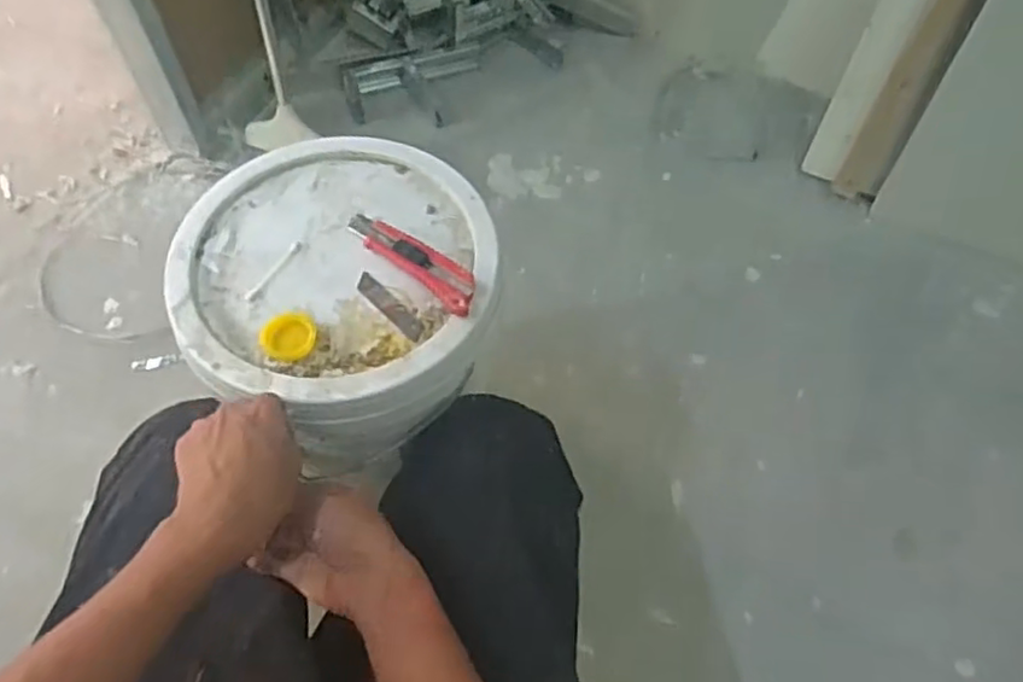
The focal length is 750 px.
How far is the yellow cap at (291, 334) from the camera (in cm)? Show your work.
Edges: (257, 338), (318, 338)
True size across the line of sight ≈ 5.1 cm
Apparent size = 318 − 257 = 61 px
Depth = focal length × true size ÷ apparent size = 750 × 5.1 ÷ 61 = 62.7 cm
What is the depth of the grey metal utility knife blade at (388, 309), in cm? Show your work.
Edges: (359, 280), (423, 336)
True size across the line of sight ≈ 7.4 cm
Apparent size = √((423 − 359)² + (336 − 280)²) = 85 px
Depth = focal length × true size ÷ apparent size = 750 × 7.4 ÷ 85 = 65.3 cm
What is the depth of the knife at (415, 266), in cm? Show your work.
Edges: (351, 216), (470, 310)
True size across the line of sight ≈ 13.4 cm
Apparent size = √((470 − 351)² + (310 − 216)²) = 152 px
Depth = focal length × true size ÷ apparent size = 750 × 13.4 ÷ 152 = 66.1 cm
